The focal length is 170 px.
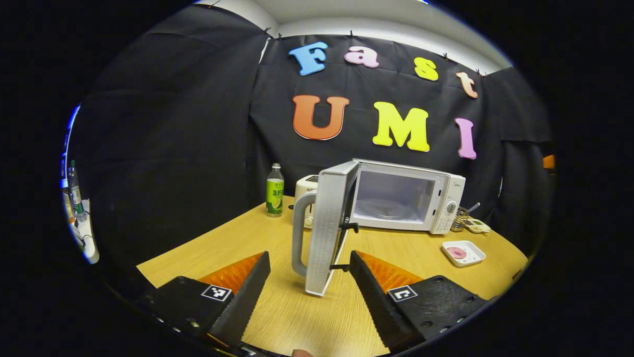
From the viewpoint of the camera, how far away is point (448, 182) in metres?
0.392

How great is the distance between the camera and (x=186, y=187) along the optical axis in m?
0.555

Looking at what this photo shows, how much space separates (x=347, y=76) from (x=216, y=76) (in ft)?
2.301

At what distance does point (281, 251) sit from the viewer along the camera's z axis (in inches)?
13.72

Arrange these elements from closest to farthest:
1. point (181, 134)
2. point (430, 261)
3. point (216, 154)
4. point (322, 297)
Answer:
1. point (322, 297)
2. point (430, 261)
3. point (181, 134)
4. point (216, 154)

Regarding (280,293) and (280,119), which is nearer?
(280,293)

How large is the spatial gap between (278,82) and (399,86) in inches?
27.75

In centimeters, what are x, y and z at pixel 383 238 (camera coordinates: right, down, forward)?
(19.9, 20.2, 43.7)

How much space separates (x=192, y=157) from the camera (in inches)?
22.22

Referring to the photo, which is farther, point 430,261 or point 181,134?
point 181,134

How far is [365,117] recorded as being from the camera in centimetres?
78.5

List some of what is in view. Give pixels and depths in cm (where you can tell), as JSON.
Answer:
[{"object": "microwave", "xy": [407, 197]}, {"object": "small white plate", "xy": [475, 254]}, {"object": "toaster", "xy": [304, 187]}, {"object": "bottle", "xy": [275, 190], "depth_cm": 51.1}]

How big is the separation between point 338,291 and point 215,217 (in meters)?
0.725

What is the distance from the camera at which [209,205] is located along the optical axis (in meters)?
0.668

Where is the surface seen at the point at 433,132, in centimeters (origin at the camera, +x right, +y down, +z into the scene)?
(64.5, -29.1, 72.6)

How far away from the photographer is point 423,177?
41.9 centimetres

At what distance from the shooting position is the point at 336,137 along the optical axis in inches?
31.88

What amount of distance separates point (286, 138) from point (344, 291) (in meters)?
0.794
